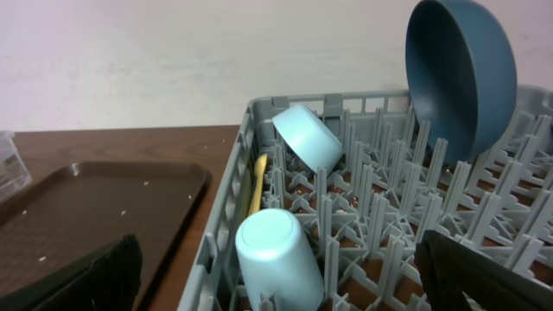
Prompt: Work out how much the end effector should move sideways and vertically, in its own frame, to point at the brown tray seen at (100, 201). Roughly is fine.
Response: 11 inches to the left / 7 inches down.

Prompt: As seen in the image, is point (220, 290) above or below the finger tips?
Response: Below.

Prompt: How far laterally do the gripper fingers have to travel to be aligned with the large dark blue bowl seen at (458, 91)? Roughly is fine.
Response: 10 inches to the right.

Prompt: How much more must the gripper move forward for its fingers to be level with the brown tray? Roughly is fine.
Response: Around 12 inches.

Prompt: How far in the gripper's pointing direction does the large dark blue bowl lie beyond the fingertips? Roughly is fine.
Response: Around 12 inches.

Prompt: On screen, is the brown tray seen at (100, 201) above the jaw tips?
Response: Yes.

